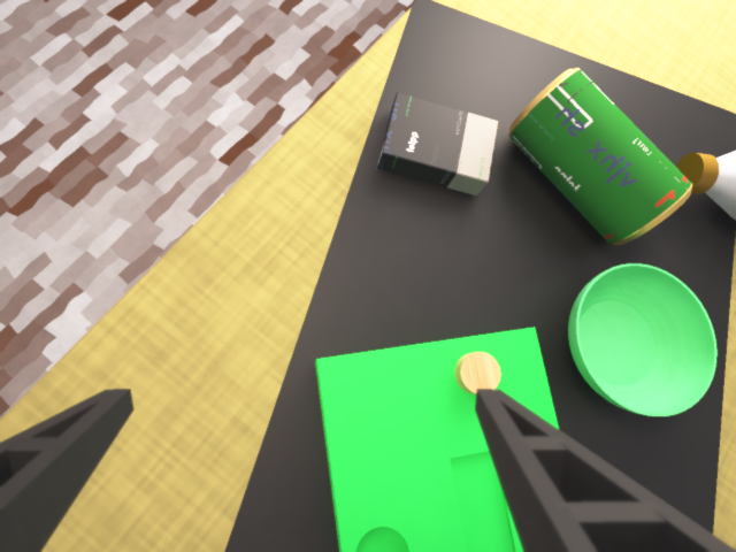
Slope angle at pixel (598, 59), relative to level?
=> About 2 deg
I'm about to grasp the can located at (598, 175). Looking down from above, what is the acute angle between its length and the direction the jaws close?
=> About 49 deg
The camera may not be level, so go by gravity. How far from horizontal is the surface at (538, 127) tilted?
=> About 65 deg
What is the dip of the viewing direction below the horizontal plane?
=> About 73 deg
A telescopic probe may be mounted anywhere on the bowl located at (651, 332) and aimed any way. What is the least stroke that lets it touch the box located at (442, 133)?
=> About 10.0 cm
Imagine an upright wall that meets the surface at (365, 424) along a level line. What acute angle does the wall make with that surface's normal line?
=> About 0 deg
